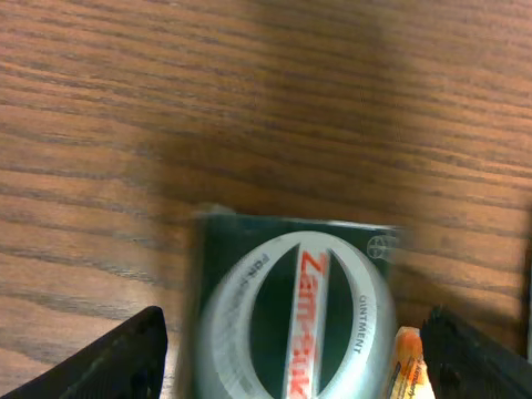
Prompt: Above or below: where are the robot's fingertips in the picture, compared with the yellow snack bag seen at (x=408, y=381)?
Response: Above.

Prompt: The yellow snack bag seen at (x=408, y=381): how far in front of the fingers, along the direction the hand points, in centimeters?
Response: About 0.9 cm.

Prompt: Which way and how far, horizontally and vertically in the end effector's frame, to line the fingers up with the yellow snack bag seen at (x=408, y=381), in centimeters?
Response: 3.9 cm to the right / 3.3 cm down.

